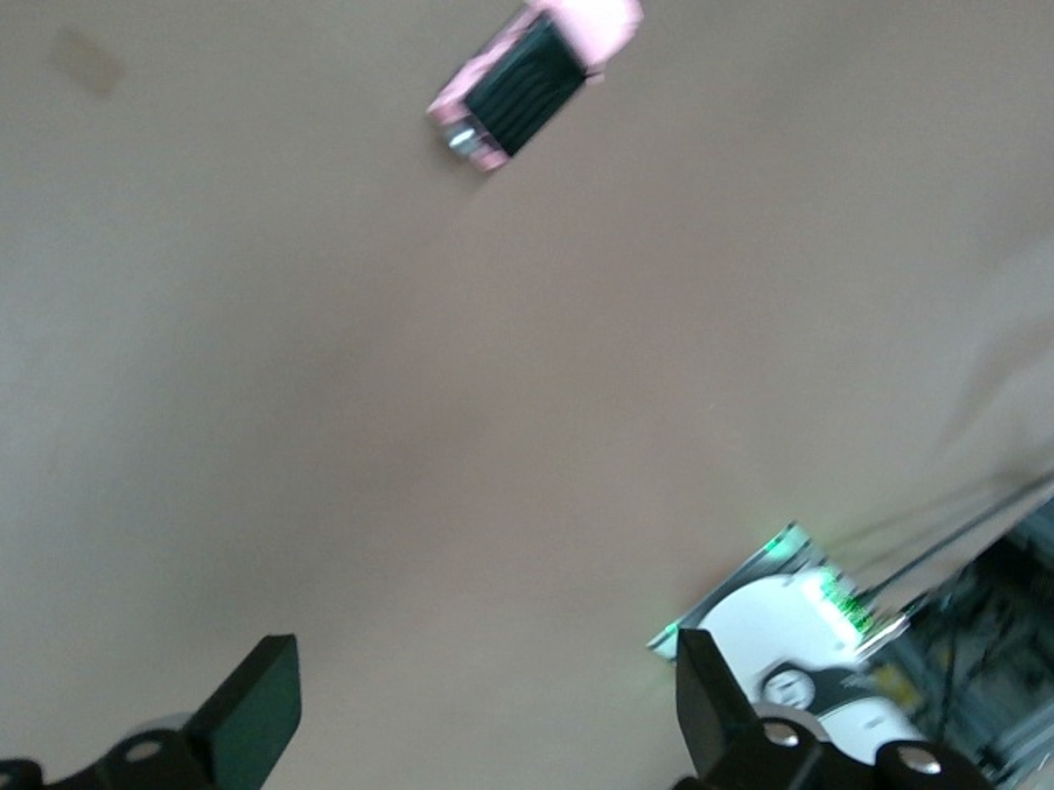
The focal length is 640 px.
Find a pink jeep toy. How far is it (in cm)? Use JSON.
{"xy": [531, 79], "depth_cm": 38.0}
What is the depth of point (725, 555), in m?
0.61
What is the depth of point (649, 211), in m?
0.44
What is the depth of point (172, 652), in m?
0.50
